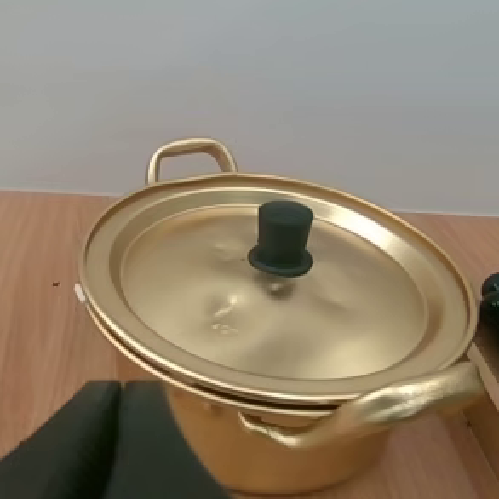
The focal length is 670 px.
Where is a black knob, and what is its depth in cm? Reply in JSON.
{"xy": [281, 234], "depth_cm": 27.6}
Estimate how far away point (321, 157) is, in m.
0.493
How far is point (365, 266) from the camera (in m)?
0.305
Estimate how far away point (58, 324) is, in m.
0.368
